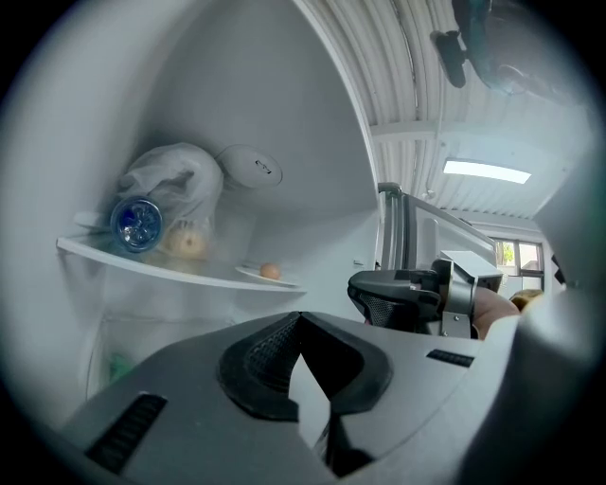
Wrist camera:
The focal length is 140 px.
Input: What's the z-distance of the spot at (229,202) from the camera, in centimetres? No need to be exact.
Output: The spot at (229,202) sits about 41 centimetres away.
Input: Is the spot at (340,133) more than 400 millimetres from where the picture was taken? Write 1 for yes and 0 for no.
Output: 0
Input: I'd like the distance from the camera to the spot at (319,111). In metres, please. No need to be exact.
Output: Depth: 0.13 metres.
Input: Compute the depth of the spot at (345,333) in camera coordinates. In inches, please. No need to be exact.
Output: Maybe 3 inches.
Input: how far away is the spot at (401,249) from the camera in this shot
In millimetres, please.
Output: Maybe 263 millimetres.
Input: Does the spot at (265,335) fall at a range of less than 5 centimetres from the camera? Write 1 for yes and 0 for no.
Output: 0
